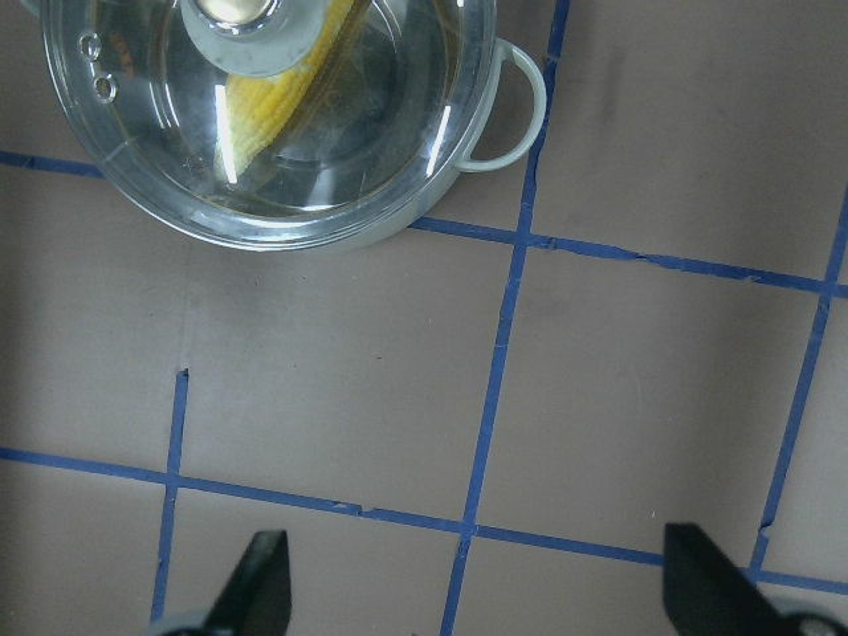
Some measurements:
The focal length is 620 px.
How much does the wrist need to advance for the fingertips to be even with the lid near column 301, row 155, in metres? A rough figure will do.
0.27 metres
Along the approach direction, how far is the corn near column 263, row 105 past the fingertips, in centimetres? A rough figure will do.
24 centimetres
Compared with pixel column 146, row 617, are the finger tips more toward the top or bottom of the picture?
top
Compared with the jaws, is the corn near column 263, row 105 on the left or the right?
left
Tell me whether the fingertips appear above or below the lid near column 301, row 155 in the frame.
below
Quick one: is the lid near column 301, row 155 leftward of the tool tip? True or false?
true
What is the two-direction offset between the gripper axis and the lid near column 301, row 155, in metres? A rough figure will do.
left: 0.10 metres and up: 0.14 metres
